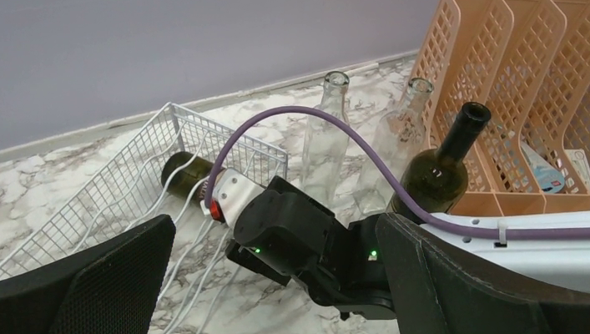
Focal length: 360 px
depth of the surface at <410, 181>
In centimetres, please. 43.6cm
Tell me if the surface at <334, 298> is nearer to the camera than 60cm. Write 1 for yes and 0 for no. 1
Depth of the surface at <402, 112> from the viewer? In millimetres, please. 457mm
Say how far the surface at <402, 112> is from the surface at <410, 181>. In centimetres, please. 8.9cm
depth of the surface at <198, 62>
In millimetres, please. 698mm
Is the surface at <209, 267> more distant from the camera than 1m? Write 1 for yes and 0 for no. 0
